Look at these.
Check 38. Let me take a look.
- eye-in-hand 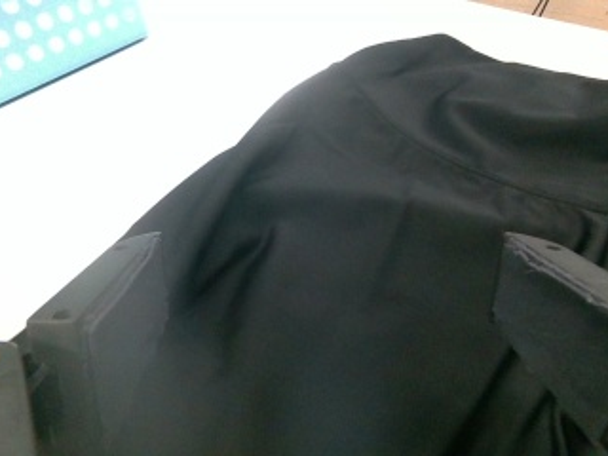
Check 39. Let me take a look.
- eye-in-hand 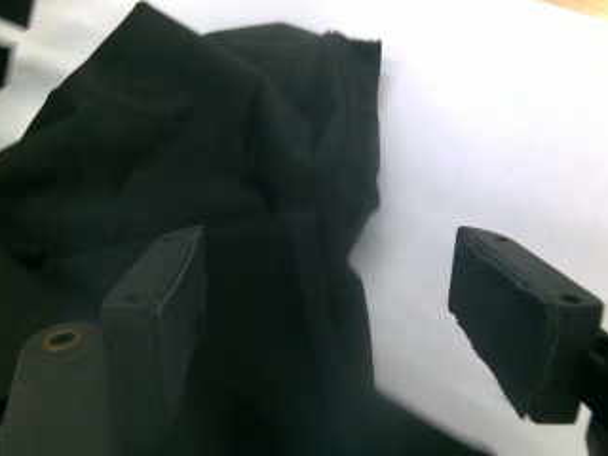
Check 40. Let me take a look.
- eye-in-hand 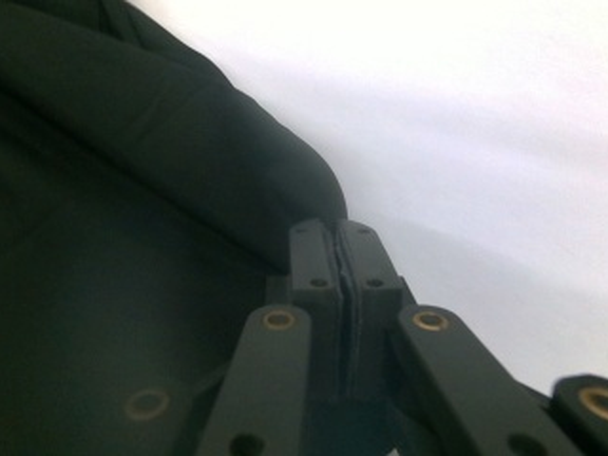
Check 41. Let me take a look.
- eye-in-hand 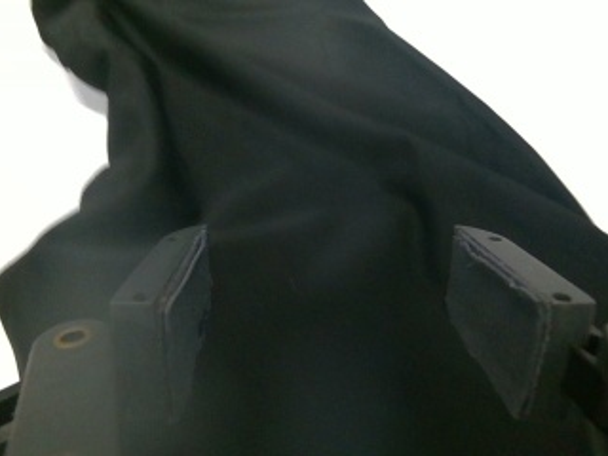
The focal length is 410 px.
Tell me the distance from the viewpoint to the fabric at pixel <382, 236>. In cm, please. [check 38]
18.6cm
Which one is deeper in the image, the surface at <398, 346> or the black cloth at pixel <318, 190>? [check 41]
the black cloth at pixel <318, 190>
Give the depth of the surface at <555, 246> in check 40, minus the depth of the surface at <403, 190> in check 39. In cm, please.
-5.1cm
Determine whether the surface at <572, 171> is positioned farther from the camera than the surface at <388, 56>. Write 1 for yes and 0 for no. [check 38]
0
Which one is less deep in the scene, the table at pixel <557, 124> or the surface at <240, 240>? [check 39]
the surface at <240, 240>
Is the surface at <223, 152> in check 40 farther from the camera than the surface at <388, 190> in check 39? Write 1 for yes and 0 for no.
0
